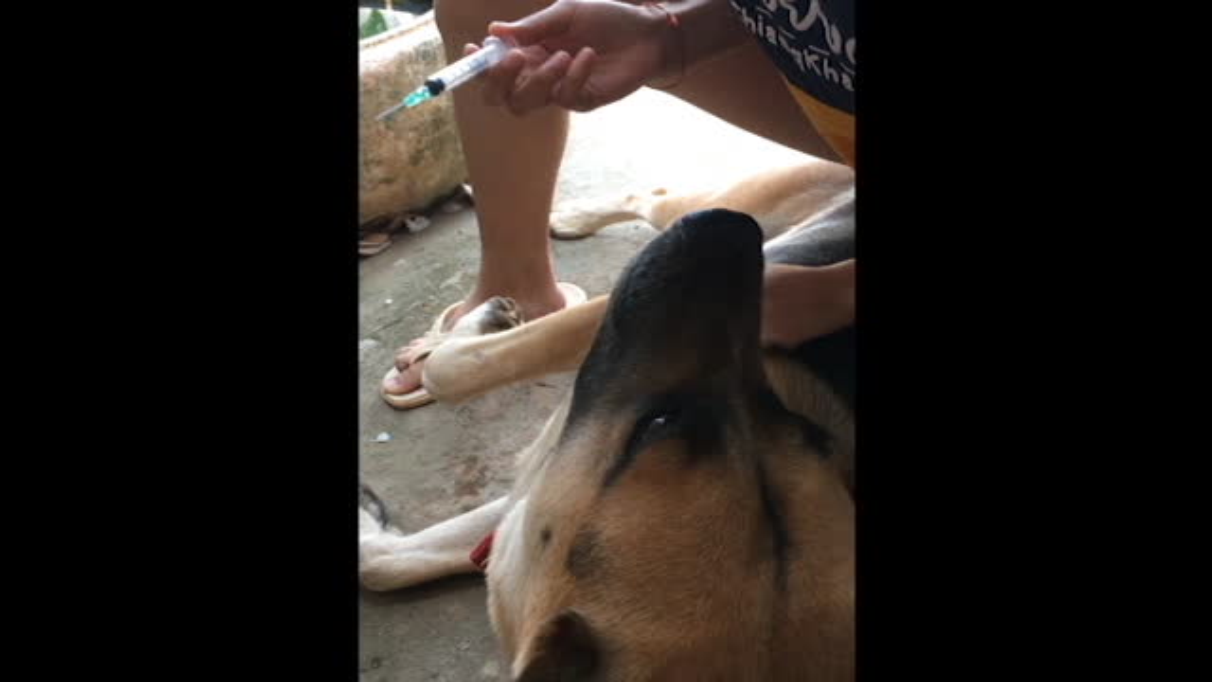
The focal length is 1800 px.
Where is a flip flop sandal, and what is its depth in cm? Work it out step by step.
Position in the image: (436, 341)
Edges: (379, 393), (570, 283)
Size in the image = sqrt((570 - 379)^2 + (393 - 283)^2) = 220 px
Real size ≈ 23.0 cm
Depth = focal length * real size / size in the image = 1800 * 23.0 / 220 = 188.2 cm
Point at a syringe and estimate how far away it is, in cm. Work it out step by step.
Position in the image: (453, 74)
Edges: (377, 118), (508, 44)
Size in the image = sqrt((508 - 377)^2 + (118 - 44)^2) = 150 px
Real size ≈ 10.9 cm
Depth = focal length * real size / size in the image = 1800 * 10.9 / 150 = 130.8 cm
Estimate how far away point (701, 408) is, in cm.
130.3
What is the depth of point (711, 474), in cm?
127.9
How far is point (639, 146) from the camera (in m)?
2.34
